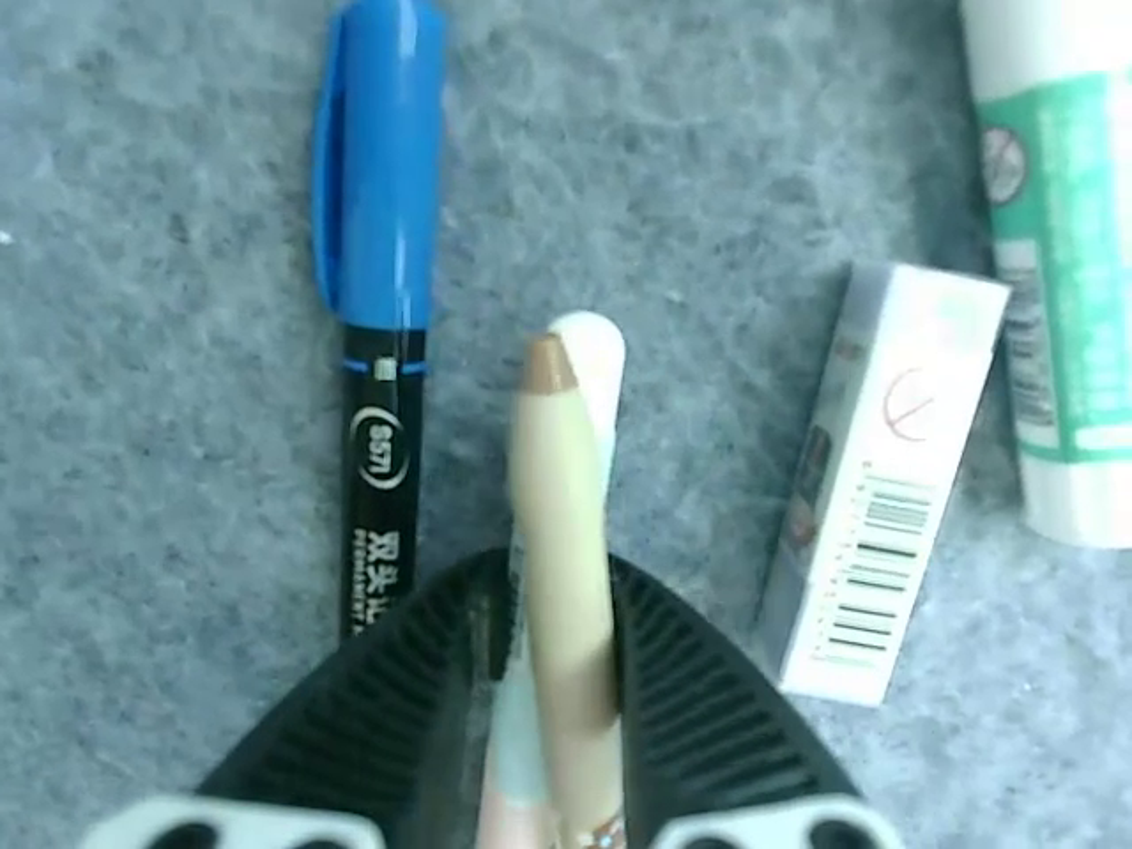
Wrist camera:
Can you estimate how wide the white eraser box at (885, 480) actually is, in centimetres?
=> 2.0
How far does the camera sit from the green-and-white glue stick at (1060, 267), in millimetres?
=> 98
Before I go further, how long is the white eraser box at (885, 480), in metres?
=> 0.059
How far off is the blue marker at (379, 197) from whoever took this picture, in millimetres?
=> 97
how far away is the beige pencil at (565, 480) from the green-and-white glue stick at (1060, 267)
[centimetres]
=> 6.6
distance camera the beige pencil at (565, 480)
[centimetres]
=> 9.5
